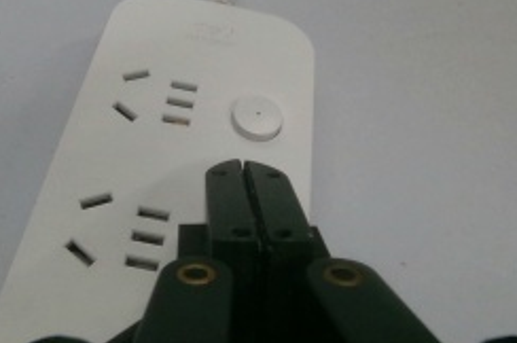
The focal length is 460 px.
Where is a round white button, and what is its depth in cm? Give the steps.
Position in the image: (255, 111)
Opposite edges: (232, 112), (281, 124)
Size in pixels = √((281 - 232)² + (124 - 112)²) = 50 px
Actual size ≈ 1.4 cm
Distance = focal length · actual size / size in pixels = 460 · 1.4 / 50 = 12.9 cm
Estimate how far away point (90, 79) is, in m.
0.13
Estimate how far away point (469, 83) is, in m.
0.19
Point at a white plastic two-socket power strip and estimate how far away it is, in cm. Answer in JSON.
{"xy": [195, 98], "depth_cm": 13.2}
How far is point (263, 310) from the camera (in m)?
0.08
